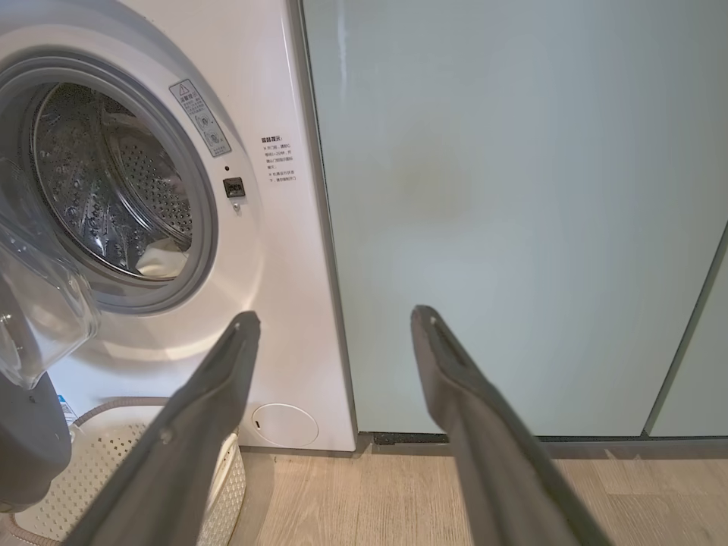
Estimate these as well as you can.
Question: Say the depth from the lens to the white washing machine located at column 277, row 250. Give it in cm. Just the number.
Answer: 42.7

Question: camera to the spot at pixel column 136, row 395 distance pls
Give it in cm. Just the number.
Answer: 58.4

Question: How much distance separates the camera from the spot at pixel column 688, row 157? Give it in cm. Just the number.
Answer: 35.9

